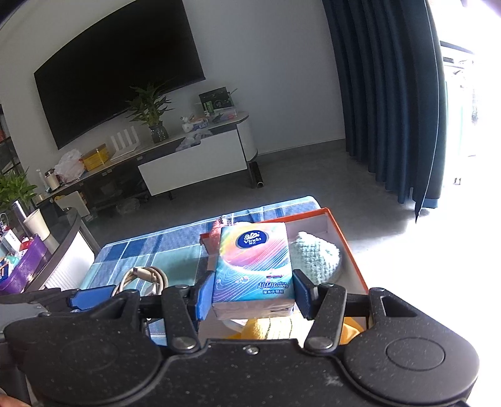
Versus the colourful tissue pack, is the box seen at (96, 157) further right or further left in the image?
left
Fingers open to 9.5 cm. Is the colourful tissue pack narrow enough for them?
yes
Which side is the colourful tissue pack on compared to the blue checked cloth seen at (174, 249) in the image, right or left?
right
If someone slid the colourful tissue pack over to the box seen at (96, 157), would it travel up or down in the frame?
up
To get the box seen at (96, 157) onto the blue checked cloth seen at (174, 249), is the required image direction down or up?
down
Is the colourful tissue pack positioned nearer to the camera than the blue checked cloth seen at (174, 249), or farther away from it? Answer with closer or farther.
closer
